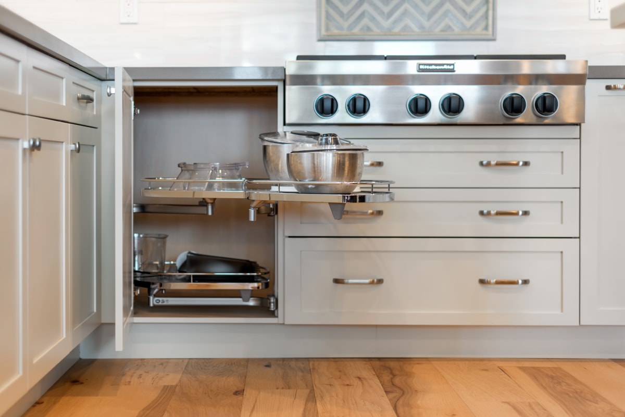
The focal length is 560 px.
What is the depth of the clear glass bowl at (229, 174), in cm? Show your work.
Opposite edges: (207, 183), (243, 183)
Real size ≈ 10.9 cm
Size in the image = 243 - 207 = 36 px
Depth = focal length × real size / size in the image = 560 × 10.9 / 36 = 169.6 cm
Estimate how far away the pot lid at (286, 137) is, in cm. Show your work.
Opposite edges: (259, 137), (319, 137)
Real size ≈ 16.5 cm
Size in the image = 319 - 259 = 60 px
Depth = focal length × real size / size in the image = 560 × 16.5 / 60 = 154.0 cm
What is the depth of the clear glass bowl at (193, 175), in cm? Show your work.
Opposite edges: (170, 189), (213, 163)
Real size ≈ 15.1 cm
Size in the image = √((213 - 170)² + (189 - 163)²) = 50 px
Depth = focal length × real size / size in the image = 560 × 15.1 / 50 = 169.1 cm
